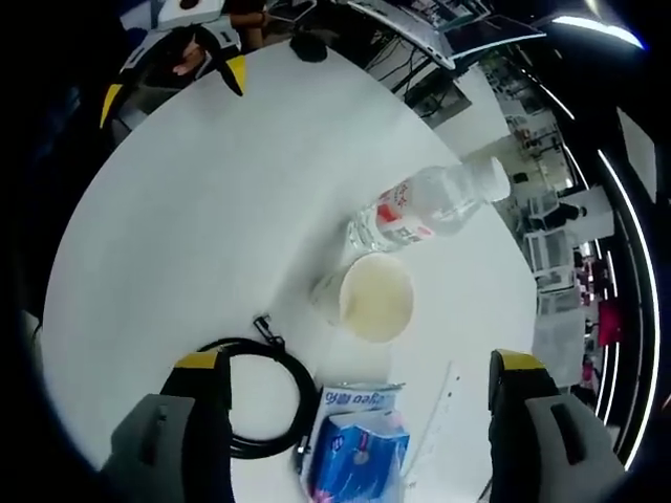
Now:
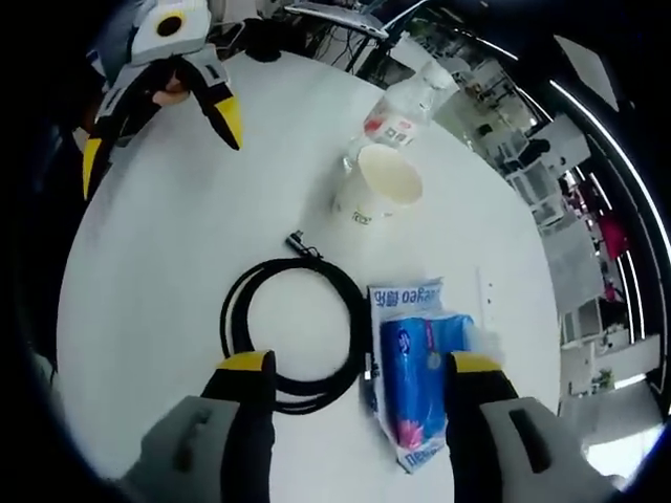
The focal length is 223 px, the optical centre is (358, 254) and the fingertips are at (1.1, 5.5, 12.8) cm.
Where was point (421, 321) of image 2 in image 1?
[361, 430]
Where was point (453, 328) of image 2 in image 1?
[387, 443]
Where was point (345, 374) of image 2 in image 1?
[283, 441]
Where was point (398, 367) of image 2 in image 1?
[326, 458]
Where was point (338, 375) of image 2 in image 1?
[276, 440]
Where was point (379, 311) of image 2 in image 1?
[326, 407]
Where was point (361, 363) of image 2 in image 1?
[298, 438]
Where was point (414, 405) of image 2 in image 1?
[331, 484]
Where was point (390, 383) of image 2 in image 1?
[316, 464]
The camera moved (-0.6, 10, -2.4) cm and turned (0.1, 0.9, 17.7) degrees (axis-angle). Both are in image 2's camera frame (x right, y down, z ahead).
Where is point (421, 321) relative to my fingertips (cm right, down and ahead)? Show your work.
In image 1: (361, 430)
Lens distortion: too large to triangulate
Depth ≈ 18.6 cm
Right of the camera ≈ 5.7 cm
Down from the camera ≈ 5.9 cm
Offset = (right, down, depth) − fingertips = (5.7, 5.9, 18.6) − (1.1, 5.5, 12.8) = (4.6, 0.4, 5.8) cm
Is that point where the fingertips would close? no
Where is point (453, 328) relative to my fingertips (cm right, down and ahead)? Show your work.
In image 1: (387, 443)
Lens distortion: too large to triangulate
Depth ≈ 18.2 cm
Right of the camera ≈ 8.7 cm
Down from the camera ≈ 6.7 cm
Offset = (right, down, depth) − fingertips = (8.7, 6.7, 18.2) − (1.1, 5.5, 12.8) = (7.6, 1.2, 5.4) cm
Is that point where the fingertips would close? no
